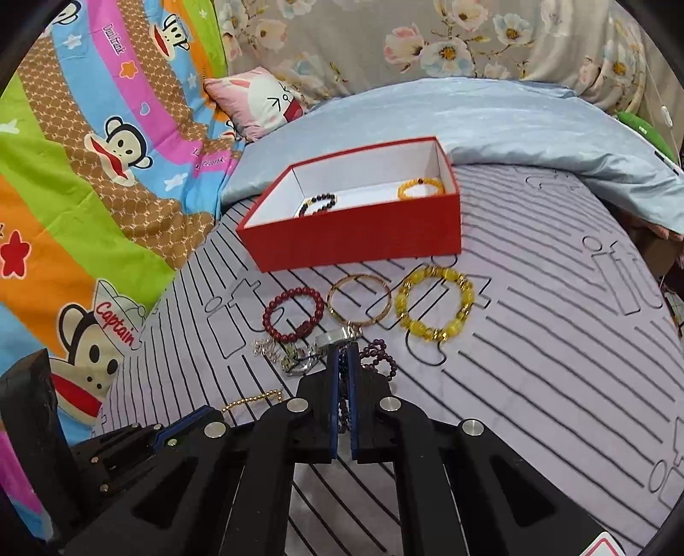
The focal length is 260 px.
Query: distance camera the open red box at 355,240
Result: 0.249 m or so.
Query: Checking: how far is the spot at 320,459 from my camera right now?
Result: 0.066 m.
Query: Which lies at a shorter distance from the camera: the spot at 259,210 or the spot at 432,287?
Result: The spot at 432,287 is closer.
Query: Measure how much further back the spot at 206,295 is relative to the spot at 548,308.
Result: About 0.150 m further away.
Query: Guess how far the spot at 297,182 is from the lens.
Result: Roughly 0.404 m.
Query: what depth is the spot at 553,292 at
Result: It's about 0.173 m away.
